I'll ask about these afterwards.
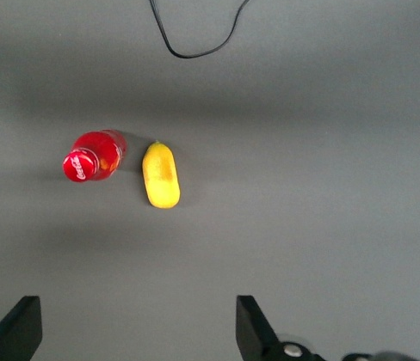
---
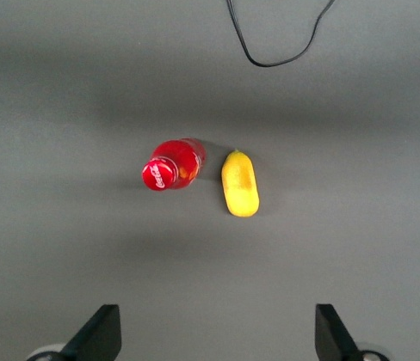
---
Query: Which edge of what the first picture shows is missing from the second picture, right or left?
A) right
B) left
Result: A
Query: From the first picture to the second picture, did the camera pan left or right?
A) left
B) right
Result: A
